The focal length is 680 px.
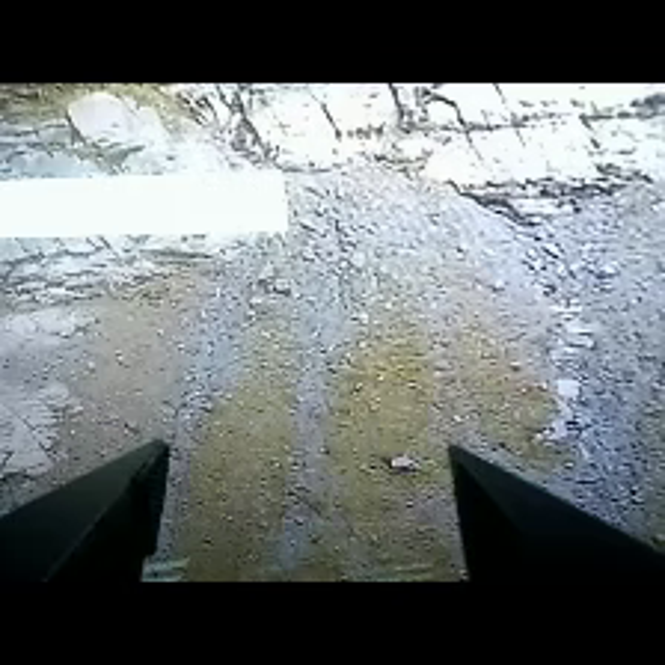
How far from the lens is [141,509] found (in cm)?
14.6

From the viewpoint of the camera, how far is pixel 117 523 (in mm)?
133

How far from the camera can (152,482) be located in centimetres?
15.3

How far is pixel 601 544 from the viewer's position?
11.1 cm

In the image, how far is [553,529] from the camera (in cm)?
11.8

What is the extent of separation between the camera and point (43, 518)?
0.384 feet

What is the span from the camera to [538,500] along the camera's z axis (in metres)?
0.131

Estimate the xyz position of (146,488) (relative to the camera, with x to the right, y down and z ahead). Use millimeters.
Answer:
(-31, 26, 148)

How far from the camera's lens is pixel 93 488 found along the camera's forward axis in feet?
0.433

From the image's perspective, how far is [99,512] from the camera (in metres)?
0.124
